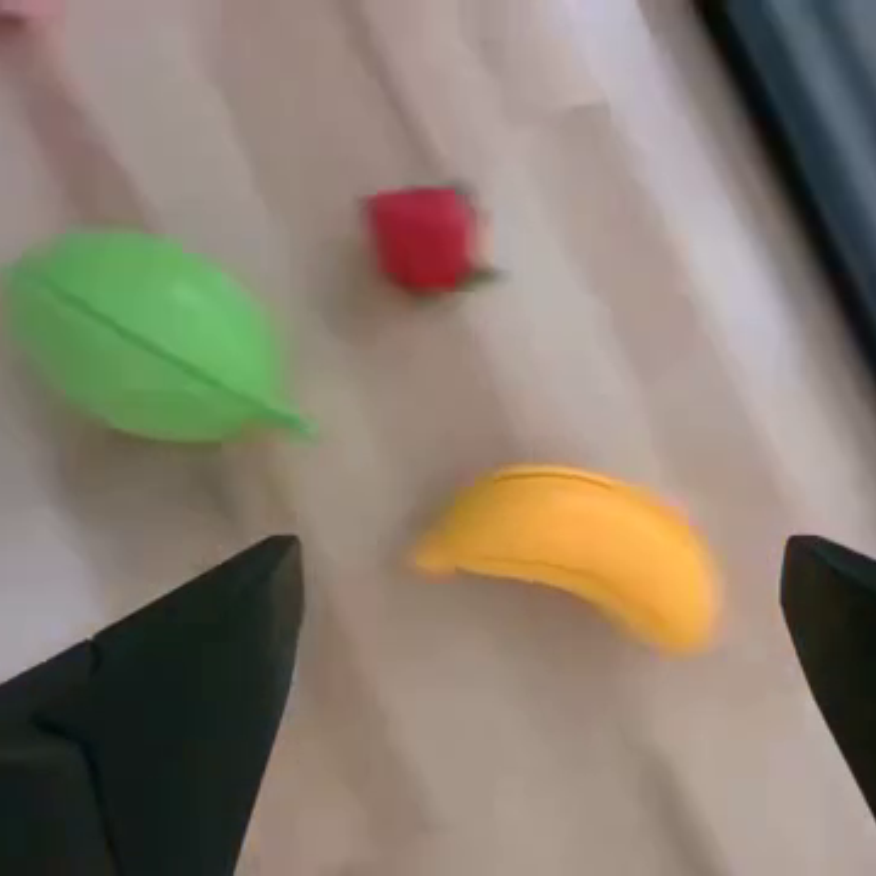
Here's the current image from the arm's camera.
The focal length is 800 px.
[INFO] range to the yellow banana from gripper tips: 0.122 metres
